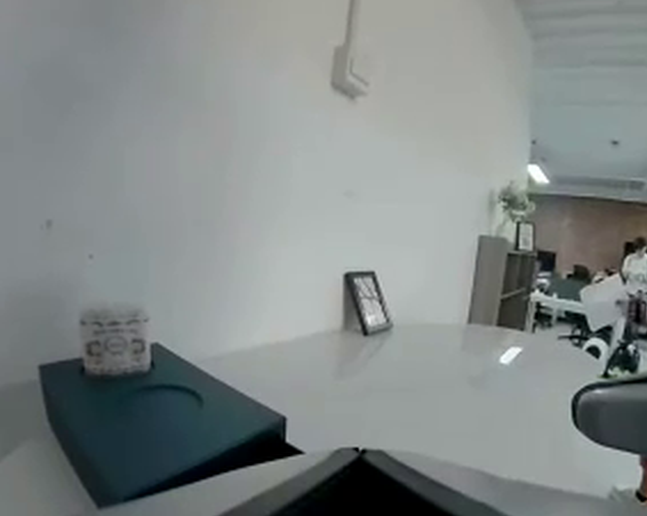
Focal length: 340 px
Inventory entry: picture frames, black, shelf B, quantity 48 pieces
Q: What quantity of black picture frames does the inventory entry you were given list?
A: The entry lists 48 pieces.
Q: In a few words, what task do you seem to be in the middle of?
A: Handling items on a white table
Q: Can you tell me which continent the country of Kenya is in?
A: Kenya is in Africa.
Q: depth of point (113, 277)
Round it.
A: Close to 44 centimeters.
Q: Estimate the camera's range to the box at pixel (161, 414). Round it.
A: It's about 27 centimeters away.
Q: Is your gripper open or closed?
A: I can't tell for sure, because my gripper's jaws aren't clearly visible in this view.
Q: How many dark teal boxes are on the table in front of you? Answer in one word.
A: One
